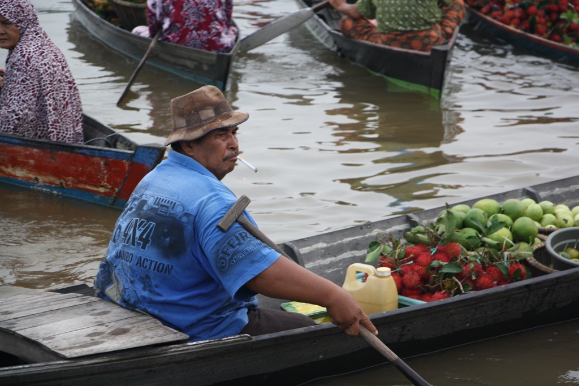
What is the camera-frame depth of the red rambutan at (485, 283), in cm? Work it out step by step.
Edges: (474, 284), (496, 284)
True span across the view ~ 11.1 cm
Span in the image = 496 - 474 = 22 px
Focal length ~ 1300 px
Distance from the camera = focal length * true span / span in the image = 1300 * 11.1 / 22 = 655.9 cm
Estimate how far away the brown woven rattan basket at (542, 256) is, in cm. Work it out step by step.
Edges: (539, 233), (552, 273)
True span across the view ~ 22.4 cm
Span in the image = sqrt((552 - 539)**2 + (273 - 233)**2) = 42 px
Distance from the camera = focal length * true span / span in the image = 1300 * 22.4 / 42 = 693.3 cm
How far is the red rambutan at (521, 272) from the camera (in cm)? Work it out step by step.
Edges: (517, 263), (517, 281)
True span across the view ~ 9.1 cm
Span in the image = 281 - 263 = 18 px
Distance from the camera = focal length * true span / span in the image = 1300 * 9.1 / 18 = 657.2 cm
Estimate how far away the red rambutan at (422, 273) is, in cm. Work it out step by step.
Edges: (415, 264), (428, 282)
True span across the view ~ 11.1 cm
Span in the image = sqrt((428 - 415)**2 + (282 - 264)**2) = 22 px
Distance from the camera = focal length * true span / span in the image = 1300 * 11.1 / 22 = 655.9 cm
